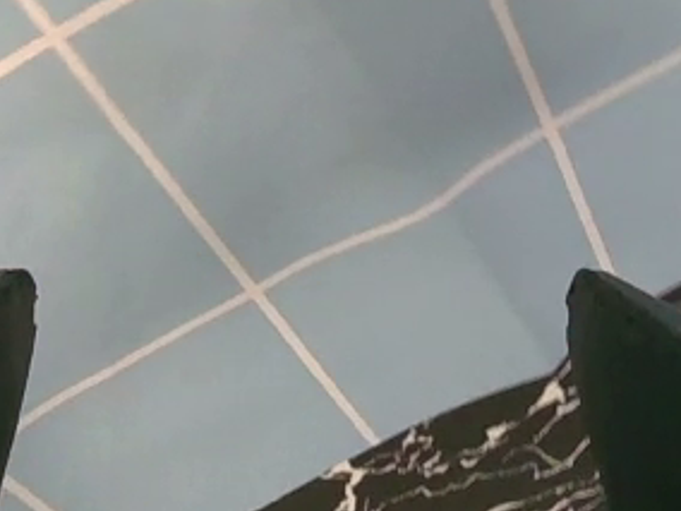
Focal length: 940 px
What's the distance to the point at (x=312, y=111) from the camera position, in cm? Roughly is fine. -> The point at (x=312, y=111) sits about 21 cm away.
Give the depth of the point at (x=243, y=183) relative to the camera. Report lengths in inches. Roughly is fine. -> I'd estimate 8 in.
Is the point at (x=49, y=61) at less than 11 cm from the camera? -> No.
